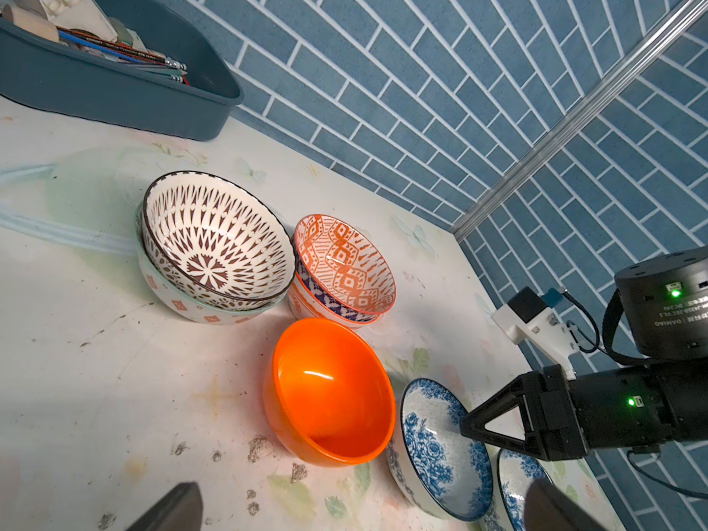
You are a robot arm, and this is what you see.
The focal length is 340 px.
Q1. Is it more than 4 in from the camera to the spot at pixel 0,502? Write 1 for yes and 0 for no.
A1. 1

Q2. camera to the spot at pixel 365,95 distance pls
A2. 23.9 in

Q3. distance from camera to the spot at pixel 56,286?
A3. 9.0 in

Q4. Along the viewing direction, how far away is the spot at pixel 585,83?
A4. 28.8 in

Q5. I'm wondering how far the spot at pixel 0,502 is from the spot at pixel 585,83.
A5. 39.0 in

